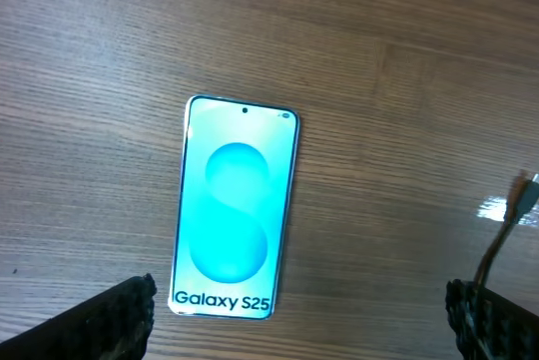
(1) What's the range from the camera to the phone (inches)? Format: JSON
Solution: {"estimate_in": 8.0}
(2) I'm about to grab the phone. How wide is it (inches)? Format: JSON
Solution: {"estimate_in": 2.7}
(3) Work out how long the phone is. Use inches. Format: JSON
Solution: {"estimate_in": 5.7}
